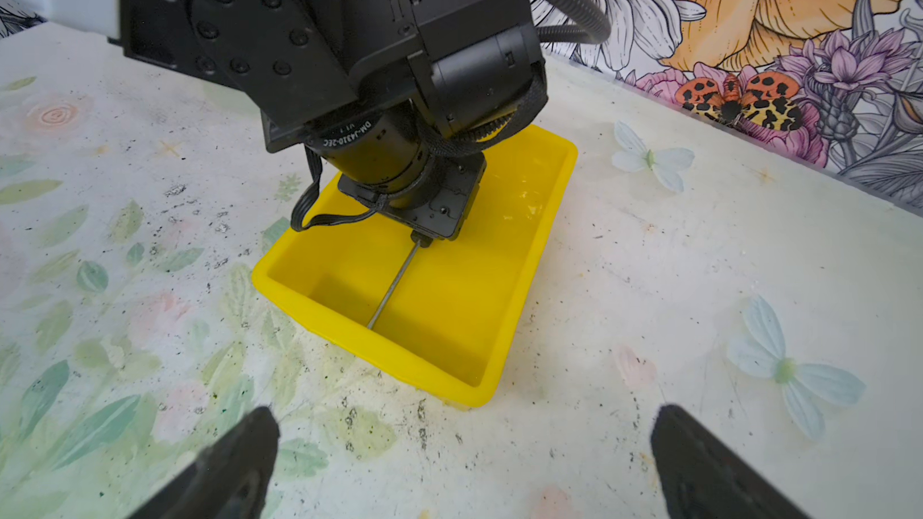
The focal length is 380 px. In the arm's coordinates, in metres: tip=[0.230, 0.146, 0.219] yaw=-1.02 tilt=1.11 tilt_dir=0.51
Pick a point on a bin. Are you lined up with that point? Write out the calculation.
Bin: at (450, 313)
Where the gripper would land if it went straight down: (434, 480)
Offset right in the picture ≈ 0.008 m
Offset up in the picture ≈ 0.112 m
Picture right, in the arm's axes = (cos(yaw), sin(yaw)) = (cos(-1.02), sin(-1.02)) = (0.523, -0.852)
Picture up, in the arm's axes = (-sin(yaw), cos(yaw)) = (0.852, 0.523)
Move = offset right × picture right + offset up × picture up = 0.008 × (0.523, -0.852) + 0.112 × (0.852, 0.523) = (0.100, 0.052) m
Target = tip + move = (0.230, 0.146) + (0.100, 0.052) = (0.330, 0.198) m
Length of the move = √(0.100² + 0.052²) = 0.113 m
Lined up (within 0.02 m)? 0.113 ≥ 0.02, so no
